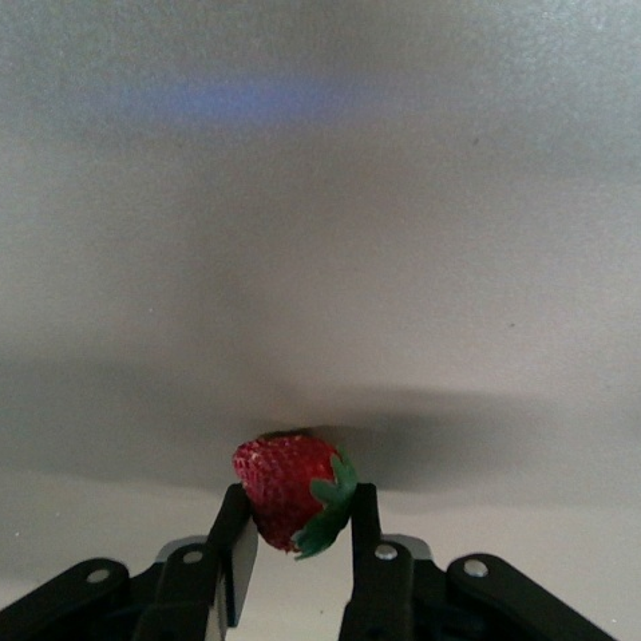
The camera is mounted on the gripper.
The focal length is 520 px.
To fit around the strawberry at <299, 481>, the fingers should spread three centimetres.
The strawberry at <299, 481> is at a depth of fourteen centimetres.
